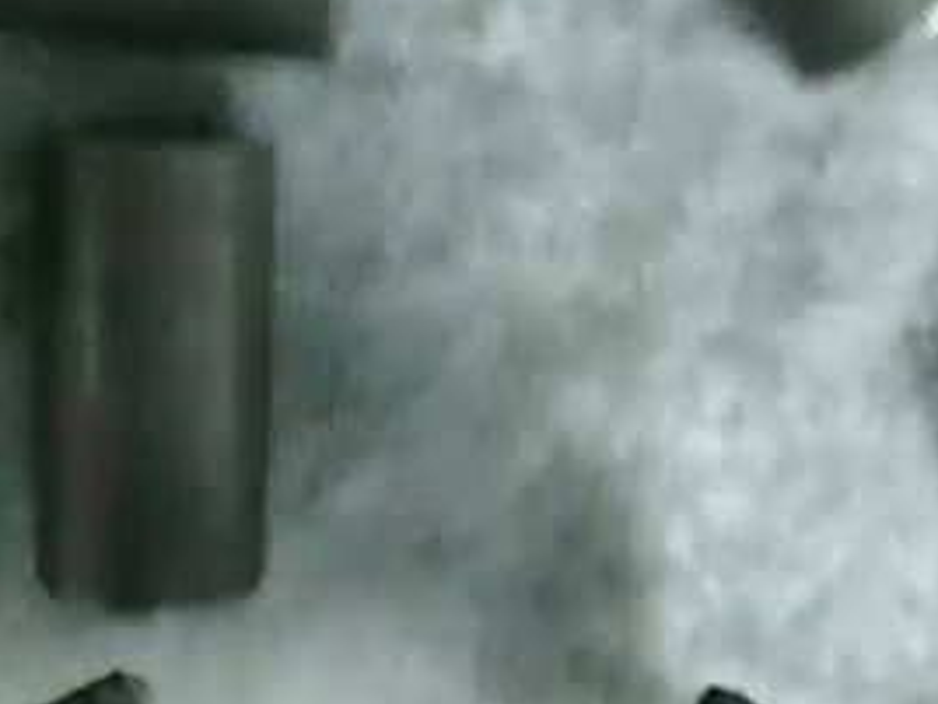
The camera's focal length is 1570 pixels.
What's the grasp width for the upright-lying black sleeve in millimetres? Just the number. -> 18
The upright-lying black sleeve, length end to end in millimetres? Just the number. -> 36
From this vantage point, how far off is the upright-lying black sleeve in millimetres? Just the number. -> 116
